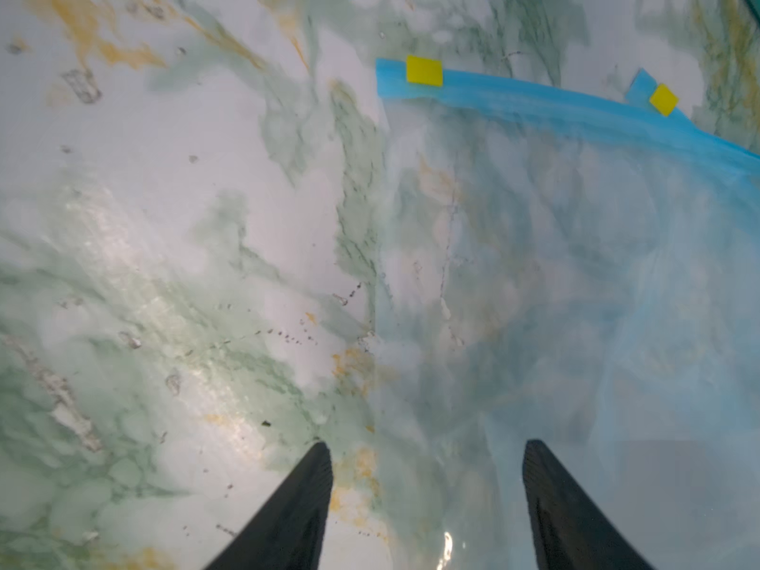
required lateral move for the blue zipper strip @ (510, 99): Right
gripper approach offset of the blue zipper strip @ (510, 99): 0.101 m
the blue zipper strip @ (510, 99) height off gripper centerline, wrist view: 0.091 m up
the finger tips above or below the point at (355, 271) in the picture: Below
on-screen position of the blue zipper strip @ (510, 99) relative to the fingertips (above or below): Above
